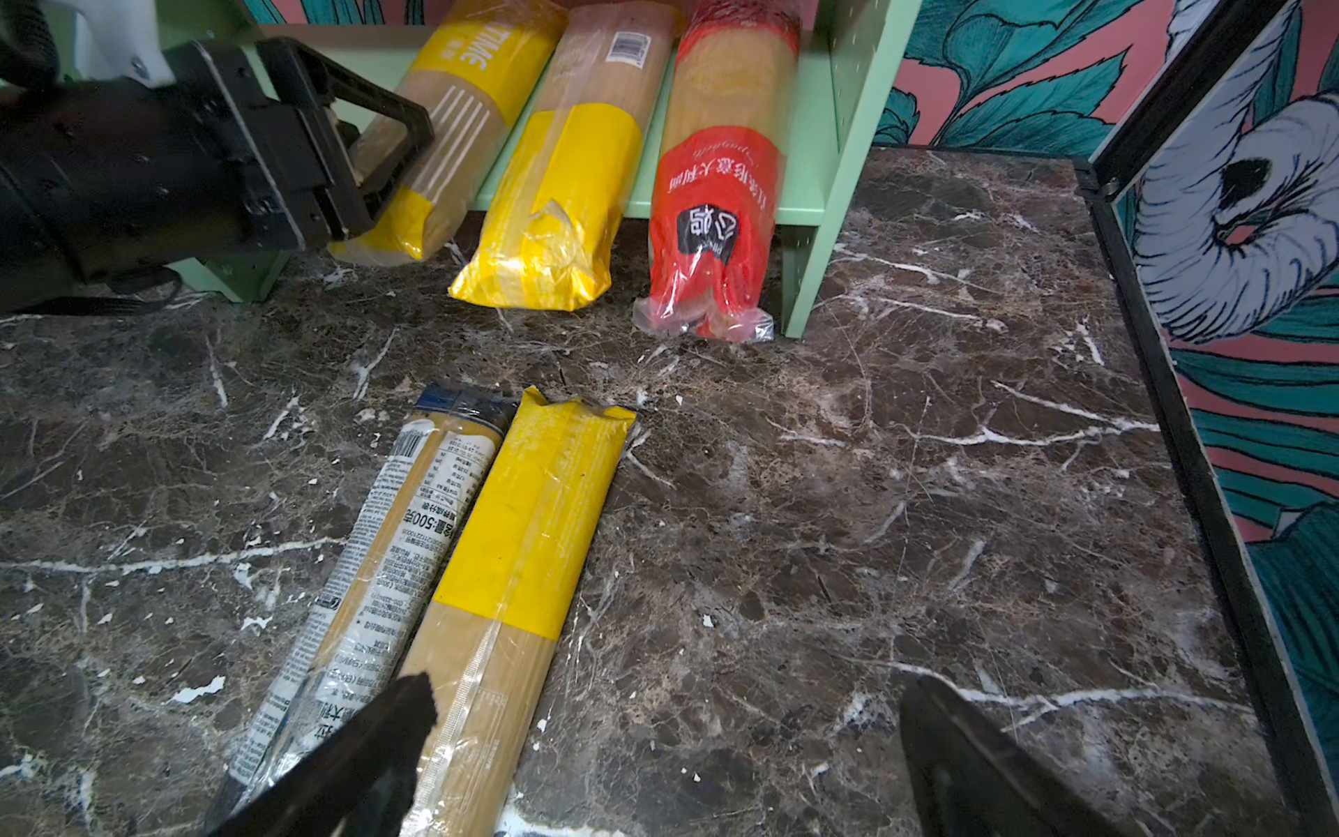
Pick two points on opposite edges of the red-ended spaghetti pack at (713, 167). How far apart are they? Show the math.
Real span ≈ 6.9 cm
Edge pixels: (659, 162), (783, 174)
Span in the image = √((783 - 659)² + (174 - 162)²) = 125 px
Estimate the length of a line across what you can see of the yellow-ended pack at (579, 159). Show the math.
Real span ≈ 7.2 cm
Edge pixels: (522, 134), (632, 182)
Span in the image = √((632 - 522)² + (182 - 134)²) = 120 px
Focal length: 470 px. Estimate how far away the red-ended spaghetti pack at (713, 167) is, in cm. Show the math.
Depth = focal length · real span / span in the image = 470 · 6.9 / 125 = 25.9 cm
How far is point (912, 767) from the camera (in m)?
0.088
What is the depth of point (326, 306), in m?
0.436
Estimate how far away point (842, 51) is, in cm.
32.0
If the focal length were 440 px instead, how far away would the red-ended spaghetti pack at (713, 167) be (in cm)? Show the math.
Depth = focal length · real span / span in the image = 440 · 6.9 / 125 = 24.3 cm
